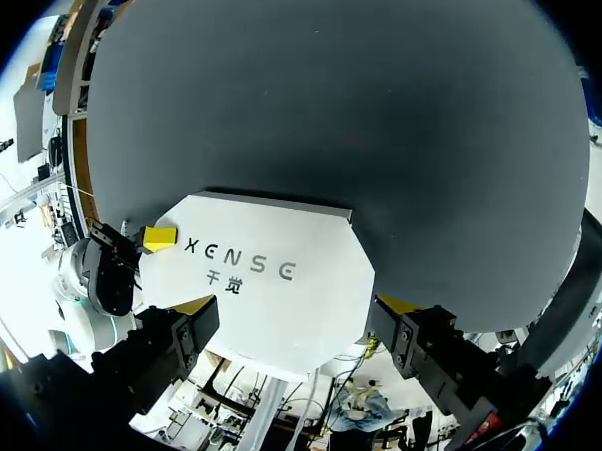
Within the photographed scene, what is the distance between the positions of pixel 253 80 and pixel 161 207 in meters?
0.26

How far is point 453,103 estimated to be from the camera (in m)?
0.15

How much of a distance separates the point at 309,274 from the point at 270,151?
144mm

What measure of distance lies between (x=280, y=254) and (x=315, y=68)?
0.19 m

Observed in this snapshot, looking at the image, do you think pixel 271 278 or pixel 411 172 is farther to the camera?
pixel 411 172

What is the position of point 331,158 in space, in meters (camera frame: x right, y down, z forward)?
(0.032, -0.070, 0.211)

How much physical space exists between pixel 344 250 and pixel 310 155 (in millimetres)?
108

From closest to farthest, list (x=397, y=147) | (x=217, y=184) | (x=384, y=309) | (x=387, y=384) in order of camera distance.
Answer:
(x=384, y=309) → (x=397, y=147) → (x=217, y=184) → (x=387, y=384)

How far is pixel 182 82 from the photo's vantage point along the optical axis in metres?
0.21

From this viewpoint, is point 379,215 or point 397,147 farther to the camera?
point 379,215

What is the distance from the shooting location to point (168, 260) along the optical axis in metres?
0.18

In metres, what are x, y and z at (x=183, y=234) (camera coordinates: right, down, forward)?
(-0.122, 0.009, 0.196)

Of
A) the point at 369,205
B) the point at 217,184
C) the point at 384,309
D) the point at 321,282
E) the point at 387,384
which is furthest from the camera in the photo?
the point at 387,384

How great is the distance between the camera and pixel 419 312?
3.03 inches

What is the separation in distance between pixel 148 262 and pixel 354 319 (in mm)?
218

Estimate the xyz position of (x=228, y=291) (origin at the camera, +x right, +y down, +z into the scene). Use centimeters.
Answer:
(-5.9, 5.4, 16.0)

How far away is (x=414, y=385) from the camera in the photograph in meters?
1.43

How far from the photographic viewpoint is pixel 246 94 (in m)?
0.20

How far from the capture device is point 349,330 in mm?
139

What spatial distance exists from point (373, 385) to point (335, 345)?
208.3 centimetres

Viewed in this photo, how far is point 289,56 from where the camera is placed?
0.576ft

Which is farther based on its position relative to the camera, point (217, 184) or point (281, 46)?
point (217, 184)

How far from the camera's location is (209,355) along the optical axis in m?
1.22
